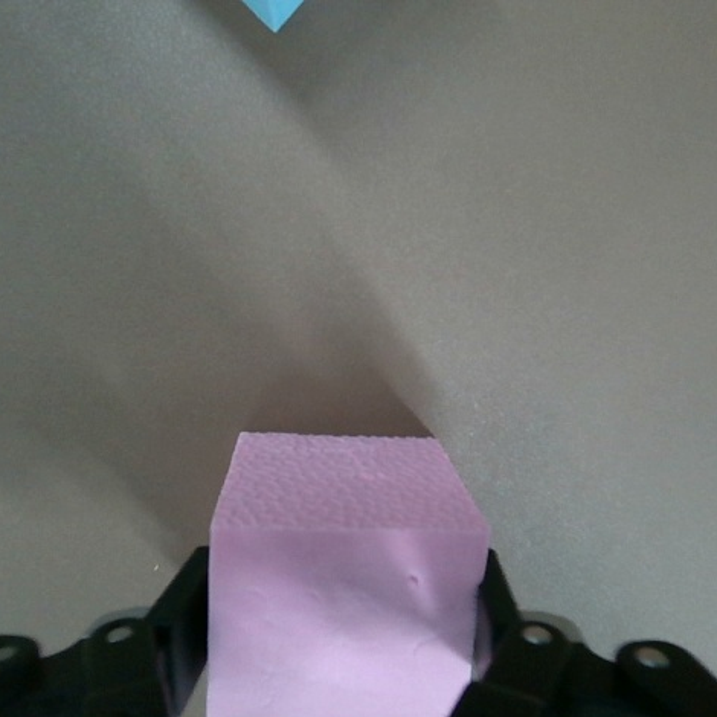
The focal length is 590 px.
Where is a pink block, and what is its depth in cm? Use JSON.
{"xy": [351, 540], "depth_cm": 12.2}
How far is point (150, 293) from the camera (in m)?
0.163
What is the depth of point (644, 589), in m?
0.205
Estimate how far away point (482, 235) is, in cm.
17.1
